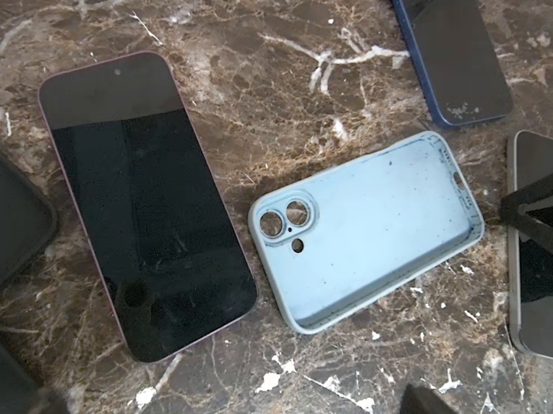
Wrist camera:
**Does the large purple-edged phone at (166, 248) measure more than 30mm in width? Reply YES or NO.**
YES

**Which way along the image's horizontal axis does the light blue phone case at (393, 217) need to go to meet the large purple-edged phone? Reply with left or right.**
left

